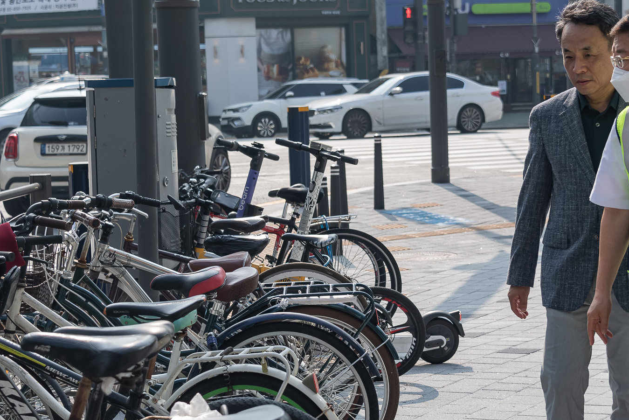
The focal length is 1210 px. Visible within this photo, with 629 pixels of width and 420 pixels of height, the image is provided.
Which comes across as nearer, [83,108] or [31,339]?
[31,339]

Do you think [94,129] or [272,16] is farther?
[272,16]

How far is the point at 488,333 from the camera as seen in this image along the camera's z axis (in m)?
8.20

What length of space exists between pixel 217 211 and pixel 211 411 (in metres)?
4.36

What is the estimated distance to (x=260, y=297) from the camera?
227 inches

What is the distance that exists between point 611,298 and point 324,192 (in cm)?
508

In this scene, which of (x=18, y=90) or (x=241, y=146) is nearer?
(x=241, y=146)

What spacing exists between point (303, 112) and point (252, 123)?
19.7 metres

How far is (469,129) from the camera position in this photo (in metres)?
29.2

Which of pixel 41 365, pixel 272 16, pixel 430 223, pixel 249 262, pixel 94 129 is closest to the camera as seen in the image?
pixel 41 365

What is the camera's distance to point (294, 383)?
4.20 m

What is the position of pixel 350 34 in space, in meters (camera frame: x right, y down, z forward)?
(1.27, -6.11, 42.76)

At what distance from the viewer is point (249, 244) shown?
597cm

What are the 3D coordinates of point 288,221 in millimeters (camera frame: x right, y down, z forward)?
(-155, 70, 7389)

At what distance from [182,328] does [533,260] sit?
4.70 feet

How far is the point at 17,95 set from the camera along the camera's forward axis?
26.3m

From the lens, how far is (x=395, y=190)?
1729cm

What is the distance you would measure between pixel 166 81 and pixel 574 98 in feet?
13.8

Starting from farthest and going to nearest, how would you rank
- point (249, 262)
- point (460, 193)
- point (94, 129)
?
point (460, 193)
point (94, 129)
point (249, 262)

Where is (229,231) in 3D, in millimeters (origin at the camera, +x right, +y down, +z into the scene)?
(-480, 124, 6896)

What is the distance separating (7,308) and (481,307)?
5.52 m

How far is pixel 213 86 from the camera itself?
4146cm

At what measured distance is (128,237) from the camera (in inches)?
239
